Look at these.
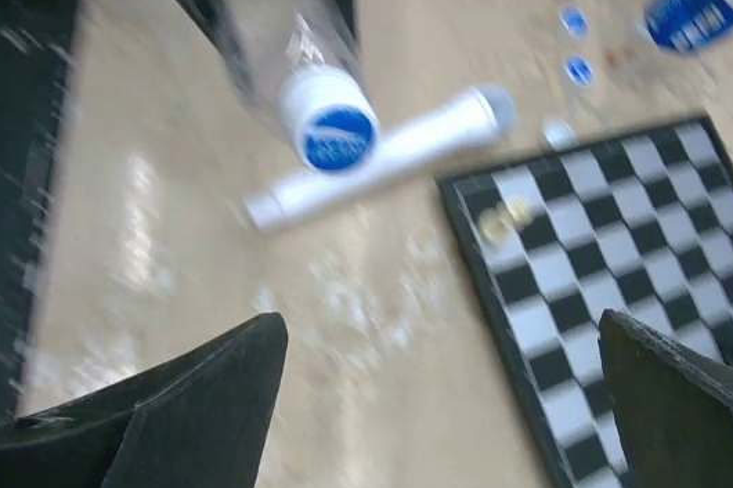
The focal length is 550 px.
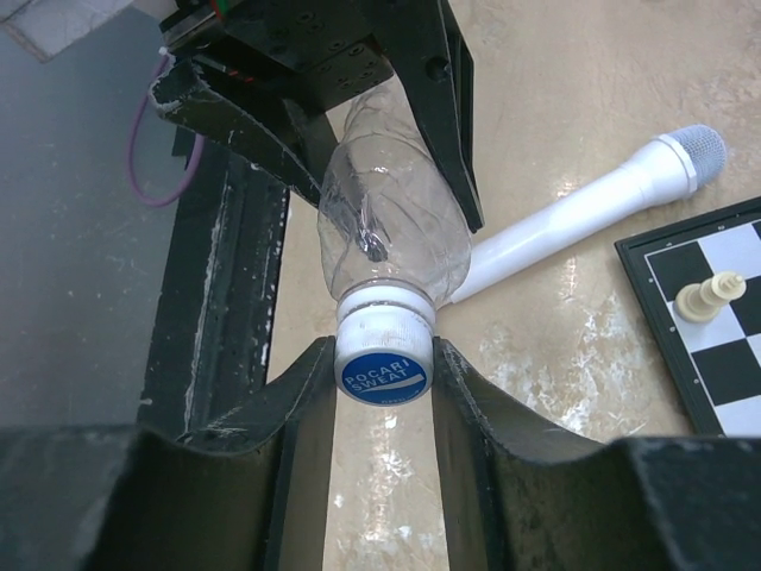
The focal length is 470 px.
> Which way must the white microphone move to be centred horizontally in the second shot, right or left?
left
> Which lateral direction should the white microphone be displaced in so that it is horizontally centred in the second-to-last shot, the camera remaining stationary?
left
